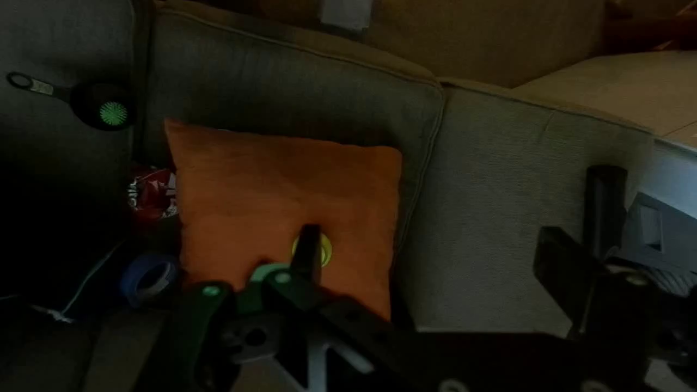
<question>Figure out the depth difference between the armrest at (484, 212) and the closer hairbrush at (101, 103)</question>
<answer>roughly 4.4 inches</answer>
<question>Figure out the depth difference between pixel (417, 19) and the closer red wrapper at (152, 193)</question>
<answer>roughly 17.3 inches</answer>
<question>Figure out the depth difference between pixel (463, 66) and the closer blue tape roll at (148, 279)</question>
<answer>roughly 18.3 inches</answer>
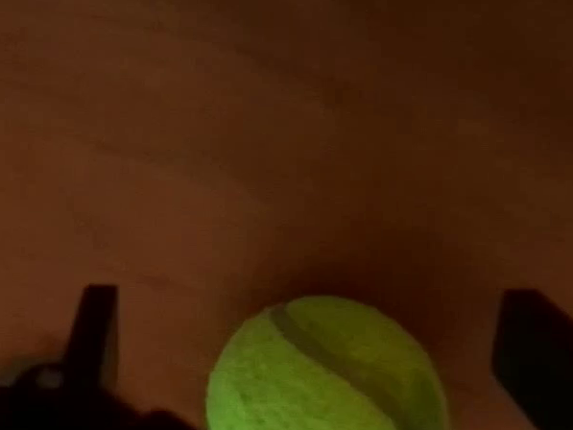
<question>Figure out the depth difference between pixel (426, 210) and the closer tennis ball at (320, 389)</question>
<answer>roughly 1.2 inches</answer>
